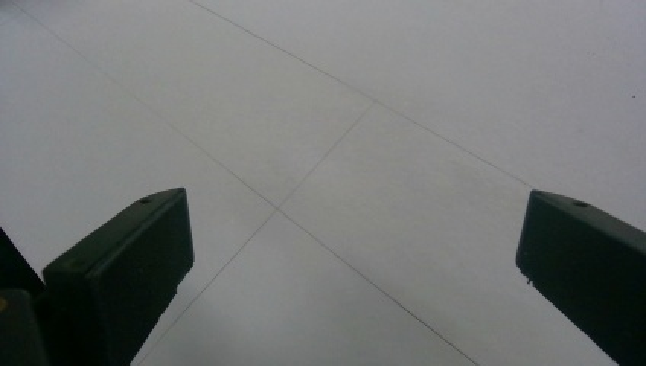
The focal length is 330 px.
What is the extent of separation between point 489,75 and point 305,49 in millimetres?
125

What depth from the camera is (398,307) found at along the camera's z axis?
0.518ft

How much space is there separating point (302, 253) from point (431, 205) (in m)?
0.07

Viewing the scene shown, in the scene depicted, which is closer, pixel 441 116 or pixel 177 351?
pixel 177 351

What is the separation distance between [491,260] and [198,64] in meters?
0.23

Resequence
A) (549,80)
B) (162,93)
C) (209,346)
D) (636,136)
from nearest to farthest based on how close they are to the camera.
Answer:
(209,346) → (636,136) → (549,80) → (162,93)

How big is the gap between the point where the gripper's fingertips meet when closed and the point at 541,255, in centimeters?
5.6

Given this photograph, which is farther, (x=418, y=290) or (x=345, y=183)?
(x=345, y=183)

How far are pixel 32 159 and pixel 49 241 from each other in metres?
0.07

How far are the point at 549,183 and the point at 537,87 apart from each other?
6.7 centimetres

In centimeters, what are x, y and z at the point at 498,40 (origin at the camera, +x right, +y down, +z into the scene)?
(12.1, -9.7, 22.5)

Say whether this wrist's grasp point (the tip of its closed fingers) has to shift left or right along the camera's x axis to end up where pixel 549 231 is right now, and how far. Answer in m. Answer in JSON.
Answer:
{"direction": "right", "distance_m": 0.045}

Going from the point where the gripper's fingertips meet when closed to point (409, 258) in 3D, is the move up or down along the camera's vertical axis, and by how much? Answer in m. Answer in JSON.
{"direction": "down", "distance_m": 0.032}

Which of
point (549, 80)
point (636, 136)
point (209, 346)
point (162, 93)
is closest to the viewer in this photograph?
point (209, 346)

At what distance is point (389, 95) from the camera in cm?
21.3

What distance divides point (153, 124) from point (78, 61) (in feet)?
0.32

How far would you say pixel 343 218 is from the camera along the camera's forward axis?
0.18 meters

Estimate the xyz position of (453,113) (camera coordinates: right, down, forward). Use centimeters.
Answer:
(8.0, -4.2, 20.2)

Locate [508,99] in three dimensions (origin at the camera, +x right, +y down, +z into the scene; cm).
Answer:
(11.4, -5.1, 20.3)

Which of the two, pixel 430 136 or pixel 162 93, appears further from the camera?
pixel 162 93

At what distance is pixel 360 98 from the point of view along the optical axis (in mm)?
214

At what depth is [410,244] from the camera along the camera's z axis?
0.17 metres

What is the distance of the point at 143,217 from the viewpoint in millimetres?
74

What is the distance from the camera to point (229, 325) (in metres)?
0.16

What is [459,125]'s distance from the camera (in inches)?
7.81

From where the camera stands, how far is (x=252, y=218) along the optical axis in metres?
0.18

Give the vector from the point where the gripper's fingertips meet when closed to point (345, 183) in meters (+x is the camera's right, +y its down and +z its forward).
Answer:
(0.004, -0.006, 0.076)
